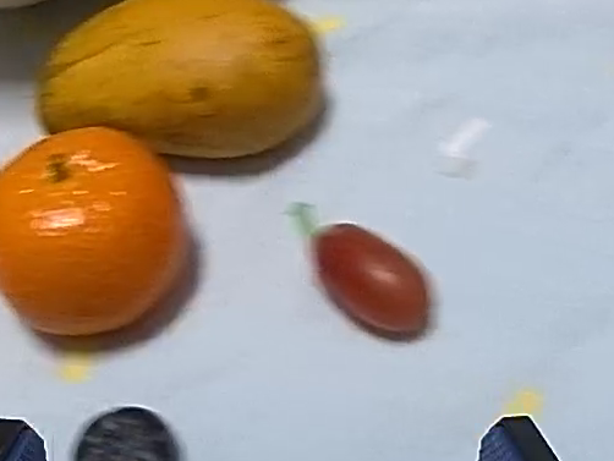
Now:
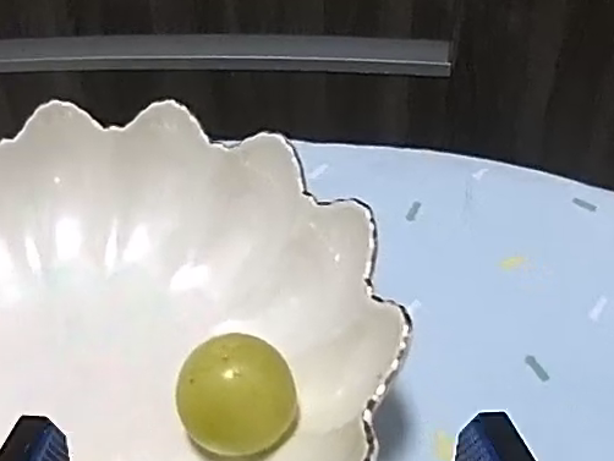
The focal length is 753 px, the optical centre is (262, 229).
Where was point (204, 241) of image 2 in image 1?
out of view
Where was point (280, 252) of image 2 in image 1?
out of view
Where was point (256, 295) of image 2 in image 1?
out of view
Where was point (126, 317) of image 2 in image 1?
out of view
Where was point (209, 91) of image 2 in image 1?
out of view
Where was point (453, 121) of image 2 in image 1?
out of view
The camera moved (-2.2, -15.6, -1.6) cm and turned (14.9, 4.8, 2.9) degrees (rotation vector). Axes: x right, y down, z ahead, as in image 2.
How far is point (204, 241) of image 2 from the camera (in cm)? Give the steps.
Match in image 1: out of view, so can't triangulate
Depth ≈ 37.1 cm
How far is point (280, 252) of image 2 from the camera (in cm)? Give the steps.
Match in image 1: out of view, so can't triangulate
Depth ≈ 34.6 cm
